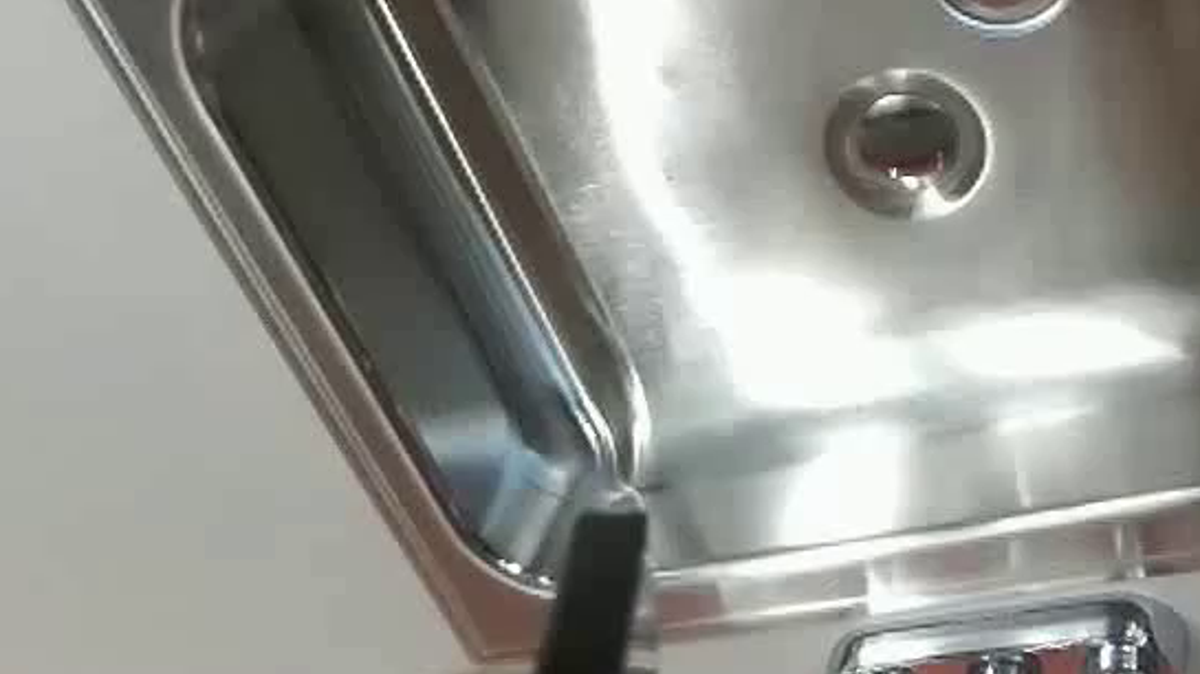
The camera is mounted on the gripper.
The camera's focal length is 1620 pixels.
Prompt: In the actual world, the faucet at (x=1018, y=672) is how far from the drain at (x=901, y=122)?
[a] 9 in
[b] 19 in
[c] 4 in
[d] 43 in
Response: a

Prompt: Determine whether the drain is narrower than 1 in.
[a] No
[b] Yes
Response: a

